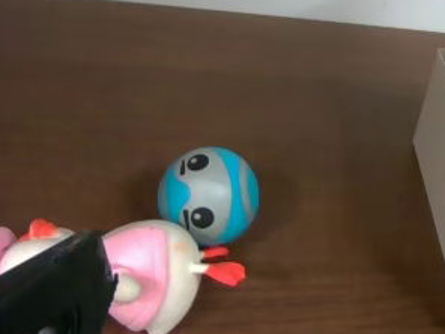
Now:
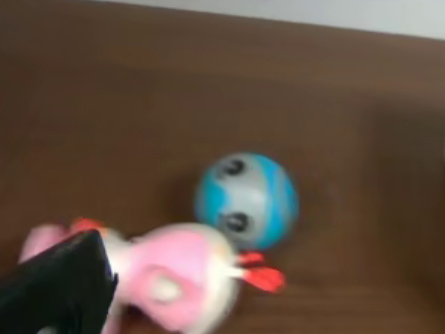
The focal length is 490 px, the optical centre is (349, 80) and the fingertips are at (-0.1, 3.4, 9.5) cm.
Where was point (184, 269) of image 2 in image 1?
[145, 267]
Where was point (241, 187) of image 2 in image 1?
[204, 182]
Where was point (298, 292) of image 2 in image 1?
[263, 285]
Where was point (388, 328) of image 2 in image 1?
[355, 316]
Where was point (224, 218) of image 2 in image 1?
[188, 214]
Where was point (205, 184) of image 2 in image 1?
[168, 180]
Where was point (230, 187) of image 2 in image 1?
[193, 182]
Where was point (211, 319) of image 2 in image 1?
[173, 317]
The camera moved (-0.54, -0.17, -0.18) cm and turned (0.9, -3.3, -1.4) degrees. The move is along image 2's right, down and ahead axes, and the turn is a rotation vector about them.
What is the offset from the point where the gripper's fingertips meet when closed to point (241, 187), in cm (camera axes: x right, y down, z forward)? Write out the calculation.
Same point in image 1: (204, 182)
Lens distortion: small
With the camera's turn undone = (204, 182) rotated by (-0.9, 3.3, 1.4) degrees = (231, 185)
Shift in x = 231 - 241 = -10 px
Pixels from centre = 231 - 349 = -118 px
Depth = (focal length × move right - pixels from centre × move ahead) / shift = (490 × (-0.54) - (-118) × (-0.18)) / (-10) = (-264.6 - 21.24) / (-10) = -285.84 / (-10) = 28.6 cm
Right of the camera = (x - centre x) × depth / focal length = (241 - 349) × 28.6 / 490 = -6.3 cm
Down from the camera = (y - centre y) × depth / focal length = (187 - 80) × 28.6 / 490 = 6.2 cm
Offset = (right, down, depth) - fingertips = (-6.3, 6.2, 28.6) - (-0.1, 3.4, 9.5) = (-6.2, 2.8, 19.1) cm
If I closed now, would that point be between the fingertips? no
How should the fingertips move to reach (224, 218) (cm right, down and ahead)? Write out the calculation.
Same point in image 1: (188, 214)
Lens distortion: small
With the camera's turn undone = (188, 214) rotated by (-0.9, 3.3, 1.4) degrees = (215, 216)
Shift in x = 215 - 224 = -9 px, too small to triangulate
Depth ≈ 27.4 cm
Right of the camera = (x - centre x) × depth / focal length = (224 - 349) × 27.4 / 490 = -7.0 cm
Down from the camera = (y - centre y) × depth / focal length = (218 - 80) × 27.4 / 490 = 7.7 cm
Offset = (right, down, depth) - fingertips = (-7.0, 7.7, 27.4) - (-0.1, 3.4, 9.5) = (-6.9, 4.3, 17.9) cm
If I closed now, would that point be between the fingertips? no
